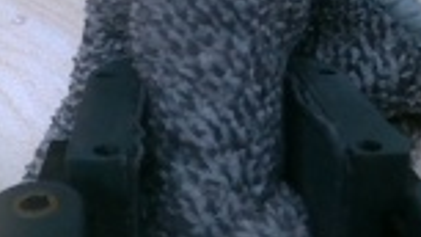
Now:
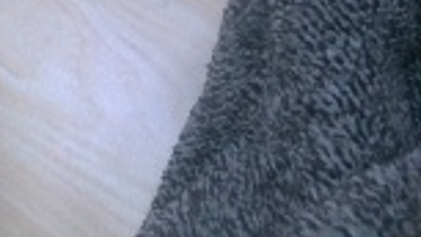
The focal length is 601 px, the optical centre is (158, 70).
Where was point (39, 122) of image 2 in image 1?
out of view
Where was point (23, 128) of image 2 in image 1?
out of view
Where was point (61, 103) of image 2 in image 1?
out of view
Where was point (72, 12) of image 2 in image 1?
out of view
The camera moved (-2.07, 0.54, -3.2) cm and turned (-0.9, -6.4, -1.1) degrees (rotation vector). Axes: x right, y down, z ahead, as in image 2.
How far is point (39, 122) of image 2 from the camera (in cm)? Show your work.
Same point in image 1: out of view, so can't triangulate
Depth ≈ 18.6 cm
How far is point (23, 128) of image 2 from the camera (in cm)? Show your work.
Same point in image 1: out of view, so can't triangulate
Depth ≈ 18.6 cm
